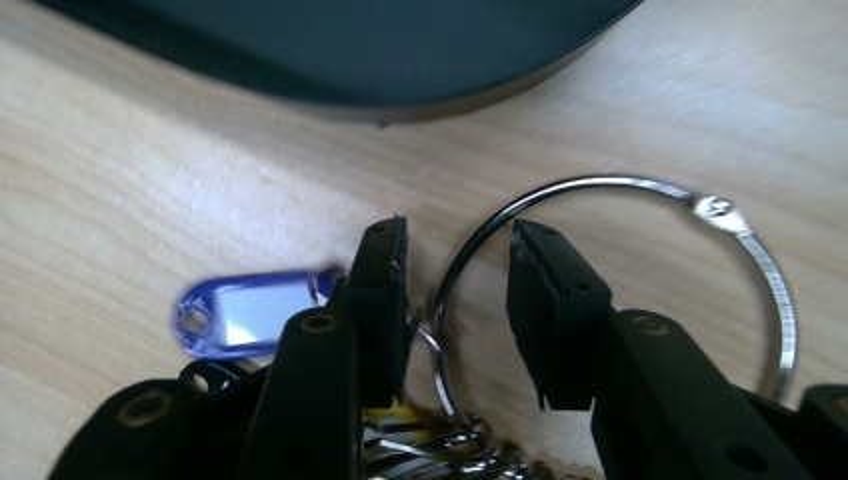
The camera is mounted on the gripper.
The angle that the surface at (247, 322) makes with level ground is 4 deg.
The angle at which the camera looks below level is 80 deg.
